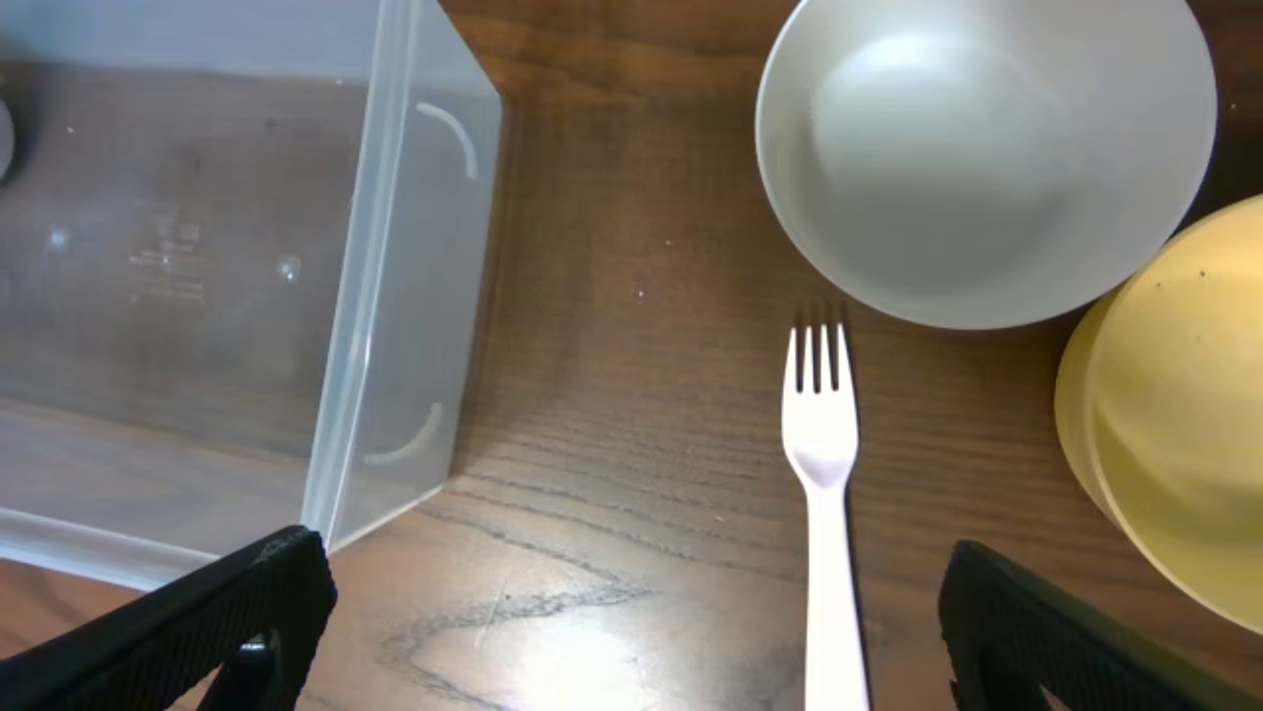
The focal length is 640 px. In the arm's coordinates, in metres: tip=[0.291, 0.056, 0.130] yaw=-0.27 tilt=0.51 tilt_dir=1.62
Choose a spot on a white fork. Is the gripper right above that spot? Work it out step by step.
White fork: pixel (817, 407)
Spot straight below the gripper: (695, 470)
Gap right in the picture ≈ 0.043 m
Gap up in the picture ≈ 0.023 m
Picture right, in the arm's axes = (cos(yaw), sin(yaw)) = (cos(-0.27), sin(-0.27)) = (0.964, -0.267)
Picture up, in the arm's axes = (-sin(yaw), cos(yaw)) = (0.267, 0.964)
Move = gap right · picture right + gap up · picture up = 0.043 · (0.964, -0.267) + 0.023 · (0.267, 0.964) = (0.048, 0.011) m
Target = tip + move = (0.291, 0.056) + (0.048, 0.011) = (0.339, 0.067) m
Distance to move = √(0.048² + 0.011²) = 0.049 m
Lined up (within 0.02 m)? 0.049 ≥ 0.02, so no
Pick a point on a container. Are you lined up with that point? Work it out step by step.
Container: pixel (251, 174)
Spot straight below the gripper: (695, 470)
Gap right in the picture ≈ -0.185 m
Gap up in the picture ≈ 0.119 m
Picture right, in the arm's axes = (cos(yaw), sin(yaw)) = (cos(-0.27), sin(-0.27)) = (0.964, -0.267)
Picture up, in the arm's axes = (-sin(yaw), cos(yaw)) = (0.267, 0.964)
Move = gap right · picture right + gap up · picture up = -0.185 · (0.964, -0.267) + 0.119 · (0.267, 0.964) = (-0.147, 0.164) m
Target = tip + move = (0.291, 0.056) + (-0.147, 0.164) = (0.144, 0.220) m
Distance to move = √((-0.147)² + 0.164²) = 0.220 m
Lined up (within 0.02 m)? 0.220 ≥ 0.02, so no
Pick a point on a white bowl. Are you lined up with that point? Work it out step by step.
White bowl: pixel (983, 129)
Spot straight below the gripper: (695, 470)
Gap right in the picture ≈ 0.101 m
Gap up in the picture ≈ 0.120 m
Picture right, in the arm's axes = (cos(yaw), sin(yaw)) = (cos(-0.27), sin(-0.27)) = (0.964, -0.267)
Picture up, in the arm's axes = (-sin(yaw), cos(yaw)) = (0.267, 0.964)
Move = gap right · picture right + gap up · picture up = 0.101 · (0.964, -0.267) + 0.120 · (0.267, 0.964) = (0.129, 0.089) m
Target = tip + move = (0.291, 0.056) + (0.129, 0.089) = (0.420, 0.145) m
Distance to move = √(0.129² + 0.089²) = 0.157 m
Lined up (within 0.02 m)? 0.157 ≥ 0.02, so no
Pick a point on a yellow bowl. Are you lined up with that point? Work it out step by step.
Yellow bowl: pixel (1159, 376)
Spot straight below the gripper: (695, 470)
Gap right in the picture ≈ 0.152 m
Gap up in the picture ≈ 0.035 m
Picture right, in the arm's axes = (cos(yaw), sin(yaw)) = (cos(-0.27), sin(-0.27)) = (0.964, -0.267)
Picture up, in the arm's axes = (-sin(yaw), cos(yaw)) = (0.267, 0.964)
Move = gap right · picture right + gap up · picture up = 0.152 · (0.964, -0.267) + 0.035 · (0.267, 0.964) = (0.156, -0.007) m
Target = tip + move = (0.291, 0.056) + (0.156, -0.007) = (0.447, 0.049) m
Distance to move = √(0.156² + (-0.007)²) = 0.156 m
Lined up (within 0.02 m)? 0.156 ≥ 0.02, so no
